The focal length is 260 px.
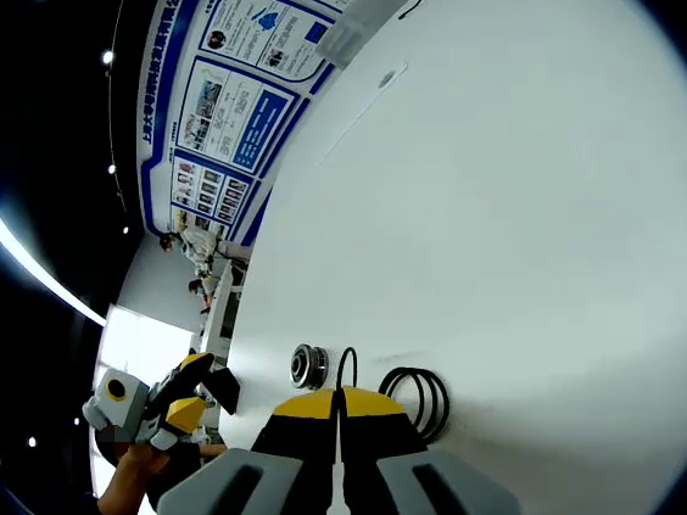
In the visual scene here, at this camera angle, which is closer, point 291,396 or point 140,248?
point 291,396

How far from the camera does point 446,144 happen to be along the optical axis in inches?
6.79

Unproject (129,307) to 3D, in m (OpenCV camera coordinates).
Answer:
(-3.429, 0.763, 3.015)

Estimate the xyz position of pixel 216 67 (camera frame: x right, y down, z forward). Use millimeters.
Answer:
(-1057, -1624, 1530)

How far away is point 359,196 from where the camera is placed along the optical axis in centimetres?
27.1

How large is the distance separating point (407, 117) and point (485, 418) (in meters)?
0.270

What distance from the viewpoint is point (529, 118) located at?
108 millimetres

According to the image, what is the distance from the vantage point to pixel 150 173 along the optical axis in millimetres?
2471

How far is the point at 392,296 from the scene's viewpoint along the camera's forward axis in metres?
0.169

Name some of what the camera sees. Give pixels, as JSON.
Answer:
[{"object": "held ring", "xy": [347, 363]}]

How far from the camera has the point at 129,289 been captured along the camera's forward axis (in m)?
3.123

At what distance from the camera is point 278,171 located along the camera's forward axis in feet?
8.647

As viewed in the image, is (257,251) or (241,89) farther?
(241,89)

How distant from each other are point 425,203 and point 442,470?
16.1cm

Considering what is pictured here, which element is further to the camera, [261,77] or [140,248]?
[140,248]

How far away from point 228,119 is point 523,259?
261.6cm

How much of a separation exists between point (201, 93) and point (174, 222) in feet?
7.495

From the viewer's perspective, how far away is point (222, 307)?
185.9 centimetres
